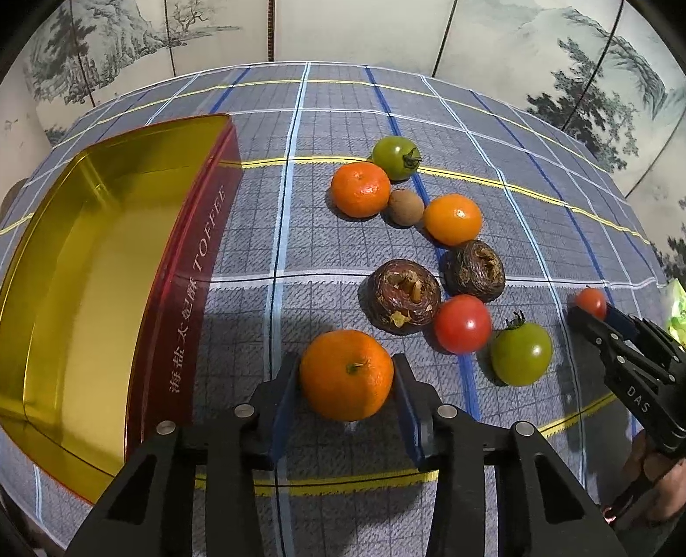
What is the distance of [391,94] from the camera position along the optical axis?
303mm

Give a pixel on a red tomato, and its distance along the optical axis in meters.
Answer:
(462, 324), 0.118 meters

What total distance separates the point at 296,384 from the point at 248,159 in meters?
0.183

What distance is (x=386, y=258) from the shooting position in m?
0.160

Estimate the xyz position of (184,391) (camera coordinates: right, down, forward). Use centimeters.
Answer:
(-7.5, 5.2, 10.2)

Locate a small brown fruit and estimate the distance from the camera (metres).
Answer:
(405, 207), 0.161 metres

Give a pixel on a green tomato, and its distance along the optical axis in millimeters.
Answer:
[521,352], 108 millimeters

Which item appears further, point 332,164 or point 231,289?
point 332,164

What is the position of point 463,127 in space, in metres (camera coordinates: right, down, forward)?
(0.154, -0.197, 0.281)

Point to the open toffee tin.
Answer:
(81, 273)

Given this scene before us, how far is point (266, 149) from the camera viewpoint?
0.683 ft

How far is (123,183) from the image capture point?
0.171 m

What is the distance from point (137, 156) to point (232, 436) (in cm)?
22.2

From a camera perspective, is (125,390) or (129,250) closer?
(125,390)

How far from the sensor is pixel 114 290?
130 mm

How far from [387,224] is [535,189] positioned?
20.9 centimetres

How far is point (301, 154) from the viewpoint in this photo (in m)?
0.206

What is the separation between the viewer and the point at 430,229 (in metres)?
0.163

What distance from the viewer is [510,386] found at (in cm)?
12.8

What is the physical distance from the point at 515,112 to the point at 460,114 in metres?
0.228

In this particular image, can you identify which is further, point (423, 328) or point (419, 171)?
point (419, 171)
